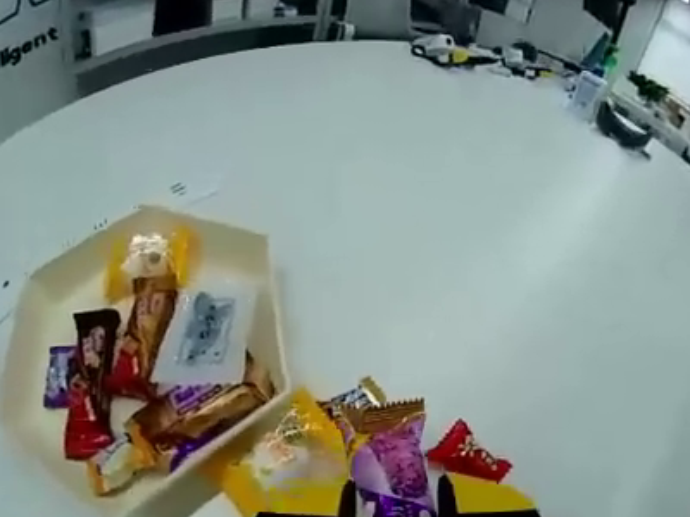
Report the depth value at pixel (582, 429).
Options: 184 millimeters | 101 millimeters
184 millimeters
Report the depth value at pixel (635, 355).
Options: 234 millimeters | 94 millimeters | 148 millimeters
234 millimeters
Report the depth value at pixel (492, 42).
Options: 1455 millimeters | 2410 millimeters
2410 millimeters
